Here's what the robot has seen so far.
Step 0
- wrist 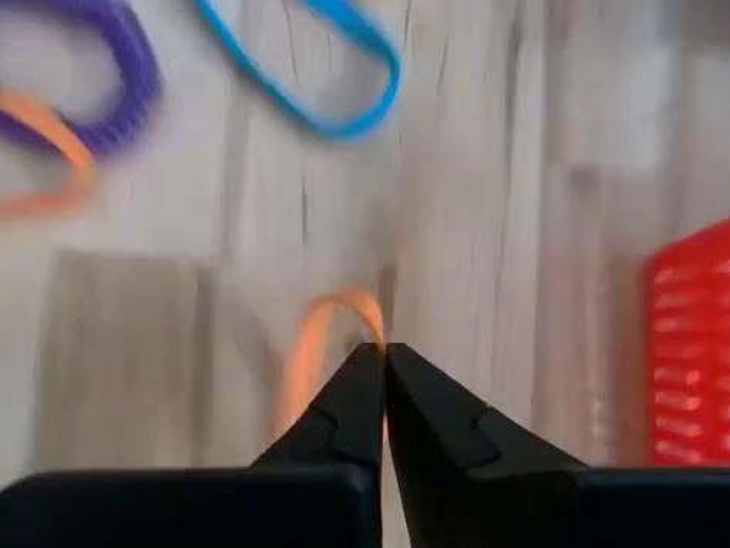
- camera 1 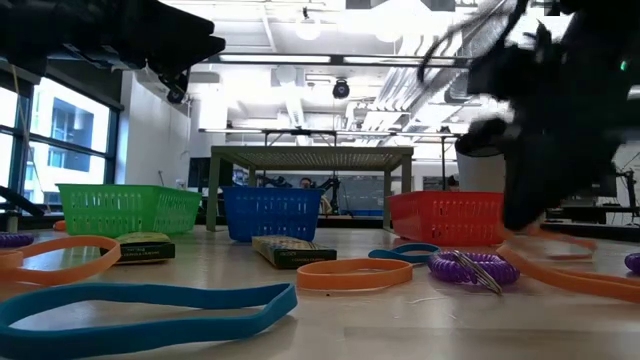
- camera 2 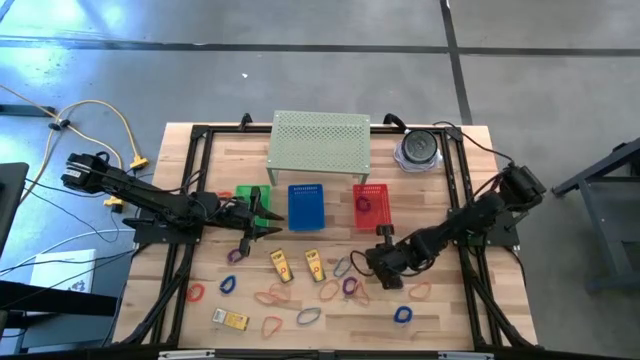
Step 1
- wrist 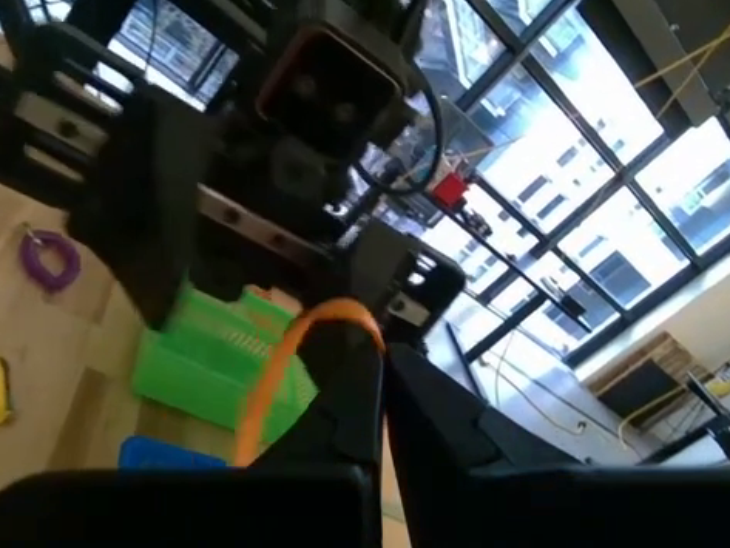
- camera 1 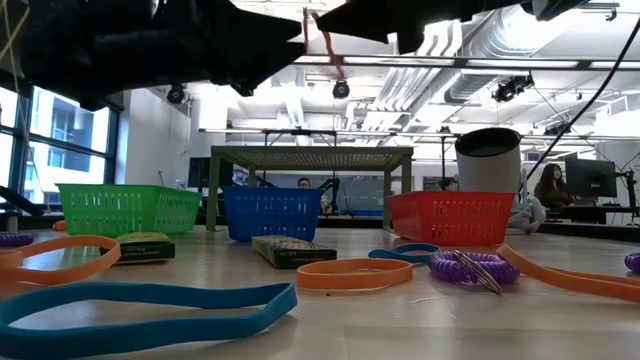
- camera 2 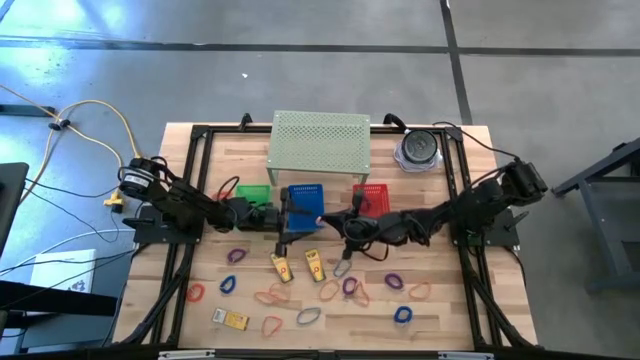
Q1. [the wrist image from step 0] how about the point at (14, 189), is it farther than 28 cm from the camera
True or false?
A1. false

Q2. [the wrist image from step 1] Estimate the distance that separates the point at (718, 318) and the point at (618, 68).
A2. 263.3 cm

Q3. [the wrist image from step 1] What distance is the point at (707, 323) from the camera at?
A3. 469.0 cm

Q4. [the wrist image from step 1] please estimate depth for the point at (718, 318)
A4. 466.2 cm

